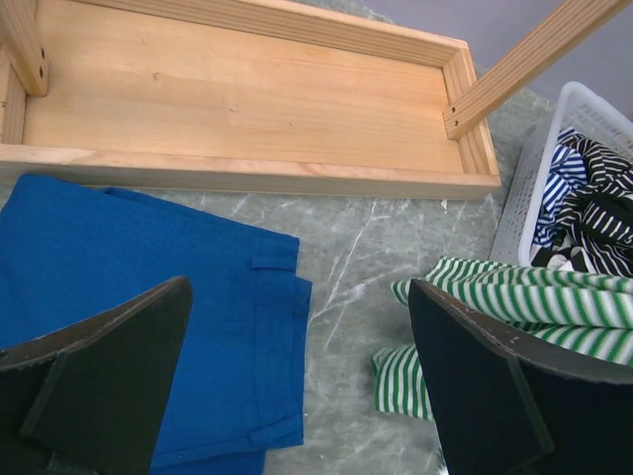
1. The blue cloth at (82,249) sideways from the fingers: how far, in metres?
I'd say 0.200m to the left.
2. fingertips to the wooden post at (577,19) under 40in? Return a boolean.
True
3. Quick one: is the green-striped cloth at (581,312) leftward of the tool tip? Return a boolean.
False
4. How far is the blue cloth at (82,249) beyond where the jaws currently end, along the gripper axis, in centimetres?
Around 12.4cm forward.
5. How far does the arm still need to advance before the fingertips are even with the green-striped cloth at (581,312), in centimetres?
That'd be 3.9cm.
